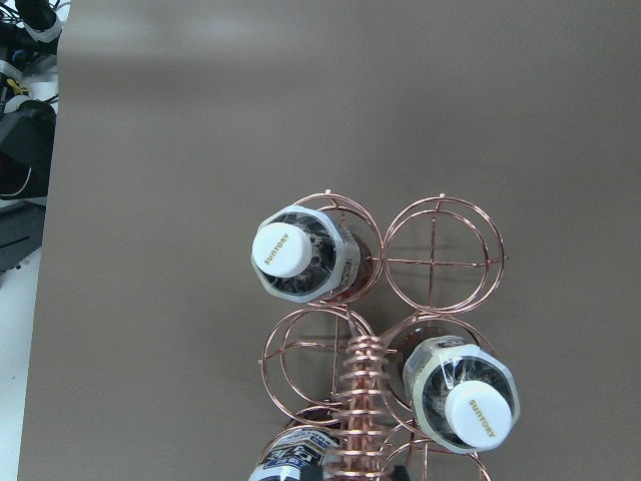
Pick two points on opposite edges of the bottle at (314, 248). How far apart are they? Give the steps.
Real size ≈ 6.0 cm
Edges: (298, 301), (325, 213)
Apparent size = √((325 − 298)² + (301 − 213)²) = 92 px
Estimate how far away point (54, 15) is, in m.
0.567
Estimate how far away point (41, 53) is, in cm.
59.6
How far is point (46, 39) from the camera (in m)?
0.571
